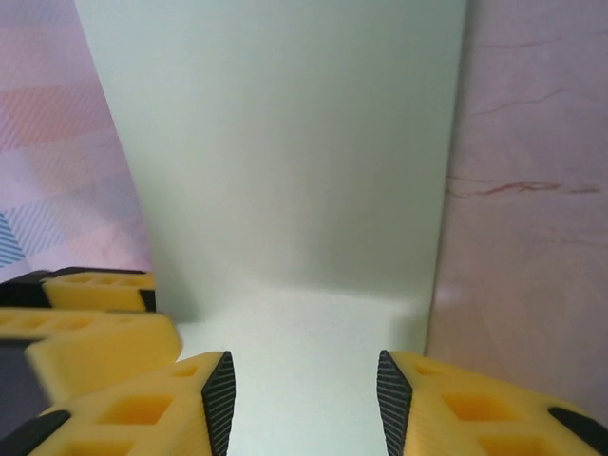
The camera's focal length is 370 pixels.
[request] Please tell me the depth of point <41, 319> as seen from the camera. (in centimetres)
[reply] 11.5 centimetres
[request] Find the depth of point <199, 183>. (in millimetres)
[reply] 120 millimetres
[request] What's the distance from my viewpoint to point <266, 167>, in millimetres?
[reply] 101 millimetres
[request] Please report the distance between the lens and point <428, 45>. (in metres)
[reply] 0.063 metres
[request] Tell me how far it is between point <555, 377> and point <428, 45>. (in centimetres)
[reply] 6.7 centimetres
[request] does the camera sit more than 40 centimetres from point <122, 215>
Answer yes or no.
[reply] no
